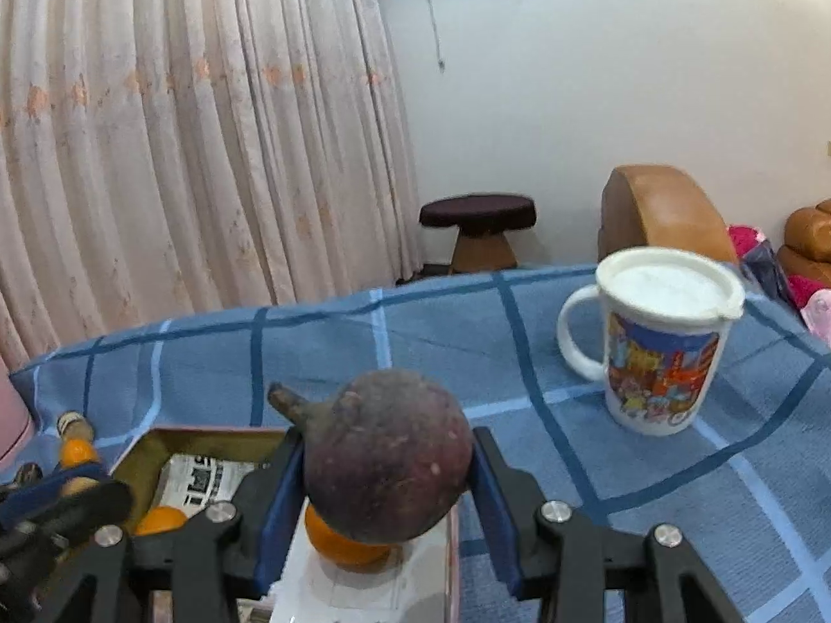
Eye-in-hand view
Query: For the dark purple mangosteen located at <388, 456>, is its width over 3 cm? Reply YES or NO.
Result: YES
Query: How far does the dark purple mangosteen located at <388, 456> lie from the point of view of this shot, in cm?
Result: 8.8 cm
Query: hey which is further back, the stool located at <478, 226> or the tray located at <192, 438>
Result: the stool
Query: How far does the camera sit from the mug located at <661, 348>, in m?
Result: 0.174 m
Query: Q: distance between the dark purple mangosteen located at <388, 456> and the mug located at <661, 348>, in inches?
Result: 6.8 in
